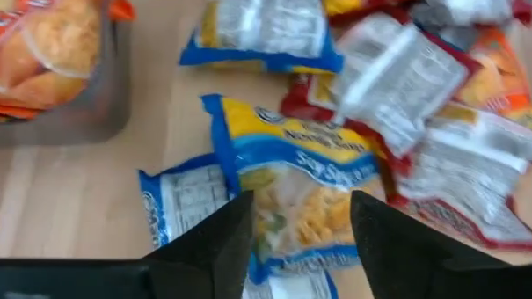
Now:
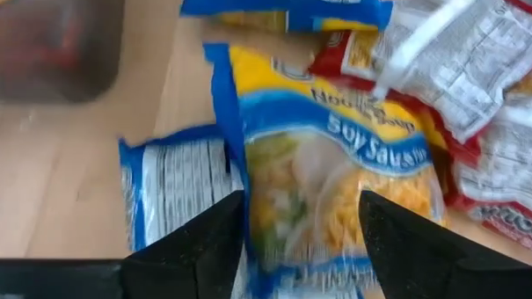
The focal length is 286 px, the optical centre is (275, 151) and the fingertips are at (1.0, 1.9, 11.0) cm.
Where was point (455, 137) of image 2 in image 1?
[393, 154]
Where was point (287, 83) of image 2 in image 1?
[267, 128]
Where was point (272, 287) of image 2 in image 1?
[265, 273]
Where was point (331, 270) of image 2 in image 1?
[303, 259]
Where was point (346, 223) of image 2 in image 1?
[314, 226]
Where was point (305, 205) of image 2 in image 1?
[283, 219]
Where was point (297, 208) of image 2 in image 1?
[278, 222]
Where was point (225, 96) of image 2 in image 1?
[223, 140]
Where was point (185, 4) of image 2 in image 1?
[183, 58]
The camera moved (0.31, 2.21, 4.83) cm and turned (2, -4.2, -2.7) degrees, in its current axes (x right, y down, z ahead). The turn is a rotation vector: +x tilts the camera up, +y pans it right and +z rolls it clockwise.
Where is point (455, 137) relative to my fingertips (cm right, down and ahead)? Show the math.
In image 1: (393, 154)
Lens distortion: small
Without the rotation = (393, 154) rotated by (-2, 4.2, 2.7) degrees = (418, 171)
Shift in x = 418 - 455 = -37 px
Pixels from centre = 418 - 275 = 143 px
Depth = (focal length * move right - pixels from centre * move ahead) / shift = (286 * 0.31 - 143 * 4.83) / (-37) = (88.66 - 690.69) / (-37) = -602.03 / (-37) = 16.3 cm
Right of the camera = (x - centre x) * depth / focal length = (455 - 275) * 16.3 / 286 = 10.3 cm
Down from the camera = (y - centre y) * depth / focal length = (137 - 151) * 16.3 / 286 = -0.8 cm
From the fingertips = (right, down, depth) - fingertips = (10.3, -0.8, 16.3) - (1.0, 1.9, 11.0) = (9.3, -2.7, 5.3) cm
Between the fingers? no
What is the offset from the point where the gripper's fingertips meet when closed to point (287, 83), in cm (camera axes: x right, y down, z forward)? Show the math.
In image 1: (267, 128)
Lens distortion: small
Without the rotation = (267, 128) rotated by (-2, 4.2, 2.7) degrees = (289, 138)
Shift in y = 138 - 83 = 55 px
Pixels from centre = 138 - 151 = -13 px
Depth = (focal length * move down - pixels from centre * move ahead) / shift = (286 * 2.21 - (-13) * 4.83) / 55 = (632.06 - (-62.79)) / 55 = 694.85 / 55 = 12.6 cm
Right of the camera = (x - centre x) * depth / focal length = (287 - 275) * 12.6 / 286 = 0.5 cm
Down from the camera = (y - centre y) * depth / focal length = (83 - 151) * 12.6 / 286 = -3.0 cm
From the fingertips = (right, down, depth) - fingertips = (0.5, -3.0, 12.6) - (1.0, 1.9, 11.0) = (-0.5, -4.9, 1.6) cm
Between the fingers? no
